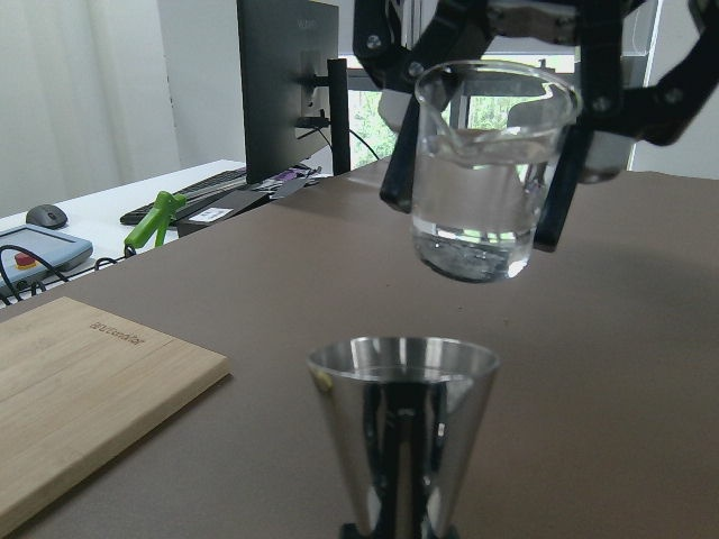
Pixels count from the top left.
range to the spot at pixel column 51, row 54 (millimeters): 2297
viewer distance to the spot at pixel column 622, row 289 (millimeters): 613
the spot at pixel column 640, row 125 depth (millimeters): 175
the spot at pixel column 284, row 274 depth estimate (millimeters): 657
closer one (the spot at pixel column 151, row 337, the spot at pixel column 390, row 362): spot at pixel column 390, row 362
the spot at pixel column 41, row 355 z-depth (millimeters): 459
